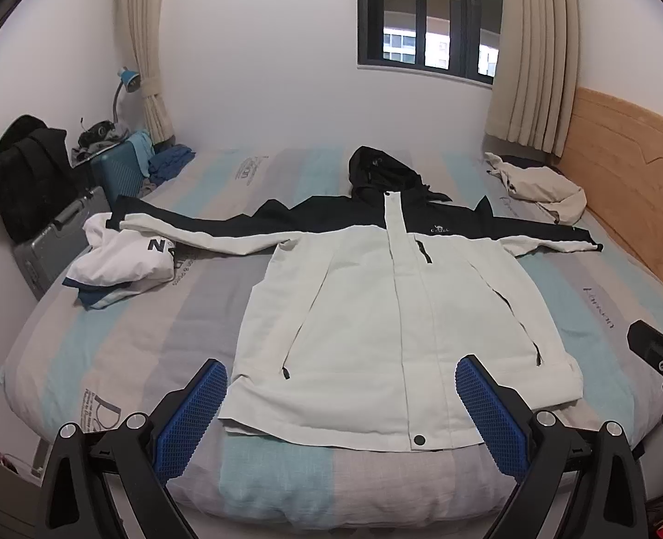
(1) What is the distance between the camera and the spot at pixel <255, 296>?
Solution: 47.6 cm
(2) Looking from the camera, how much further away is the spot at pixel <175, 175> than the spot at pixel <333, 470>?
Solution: 84.7 cm
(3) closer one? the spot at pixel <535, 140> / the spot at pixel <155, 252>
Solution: the spot at pixel <155, 252>
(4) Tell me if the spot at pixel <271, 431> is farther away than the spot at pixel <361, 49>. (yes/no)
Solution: no
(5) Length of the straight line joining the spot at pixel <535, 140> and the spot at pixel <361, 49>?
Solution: 92.6 cm
